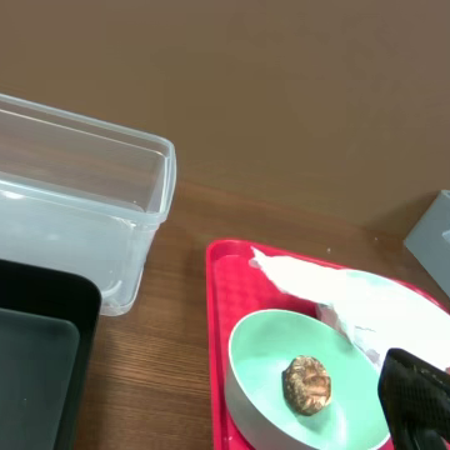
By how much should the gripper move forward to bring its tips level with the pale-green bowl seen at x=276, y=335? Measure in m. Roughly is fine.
Something like 0.19 m.
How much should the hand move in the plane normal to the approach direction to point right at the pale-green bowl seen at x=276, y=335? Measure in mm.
The gripper should go 74 mm right and 154 mm down.
